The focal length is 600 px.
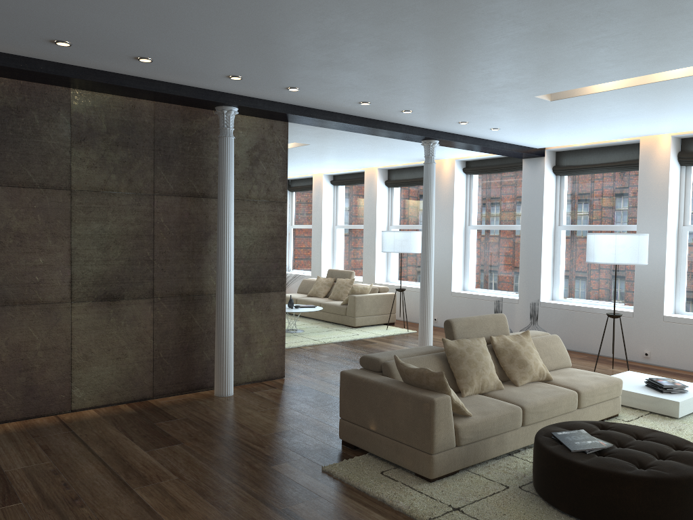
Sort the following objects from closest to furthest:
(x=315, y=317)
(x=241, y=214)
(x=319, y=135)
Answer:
(x=241, y=214)
(x=319, y=135)
(x=315, y=317)

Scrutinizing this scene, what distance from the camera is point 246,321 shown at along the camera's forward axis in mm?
6513

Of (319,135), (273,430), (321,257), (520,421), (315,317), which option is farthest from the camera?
(321,257)

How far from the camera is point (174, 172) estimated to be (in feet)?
19.5

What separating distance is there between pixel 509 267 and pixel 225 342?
570cm

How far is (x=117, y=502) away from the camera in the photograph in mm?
3653

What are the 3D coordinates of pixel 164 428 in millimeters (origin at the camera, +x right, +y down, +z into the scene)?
(-1534, 1414, 5047)

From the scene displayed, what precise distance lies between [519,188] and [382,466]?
6803 mm

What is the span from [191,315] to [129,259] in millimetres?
849

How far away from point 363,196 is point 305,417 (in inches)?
321

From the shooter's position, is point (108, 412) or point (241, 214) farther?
point (241, 214)

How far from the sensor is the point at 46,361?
528 centimetres

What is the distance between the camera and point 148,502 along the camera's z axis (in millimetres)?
3661

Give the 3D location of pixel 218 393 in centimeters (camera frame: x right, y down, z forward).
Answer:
(-129, 135, 605)

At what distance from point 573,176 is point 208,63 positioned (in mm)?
6365

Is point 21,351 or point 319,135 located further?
point 319,135

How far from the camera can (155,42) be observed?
14.0ft

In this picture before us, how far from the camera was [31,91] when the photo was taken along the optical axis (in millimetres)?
5108

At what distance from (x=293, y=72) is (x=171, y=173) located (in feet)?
5.68

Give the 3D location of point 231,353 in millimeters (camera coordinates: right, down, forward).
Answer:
(-1162, 943, 6081)

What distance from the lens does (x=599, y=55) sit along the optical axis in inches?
173

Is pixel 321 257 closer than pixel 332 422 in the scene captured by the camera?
No

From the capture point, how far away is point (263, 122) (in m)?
6.54
